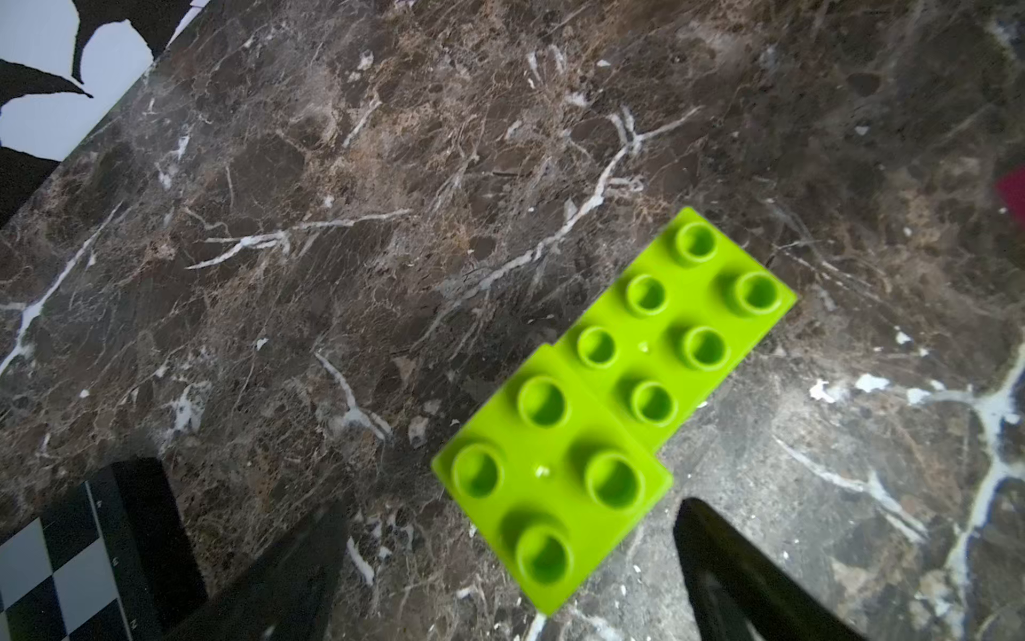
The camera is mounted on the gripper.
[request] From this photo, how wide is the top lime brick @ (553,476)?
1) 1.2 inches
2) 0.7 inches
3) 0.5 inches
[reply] 1
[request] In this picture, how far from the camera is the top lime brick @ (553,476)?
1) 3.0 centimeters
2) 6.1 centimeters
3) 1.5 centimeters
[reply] 2
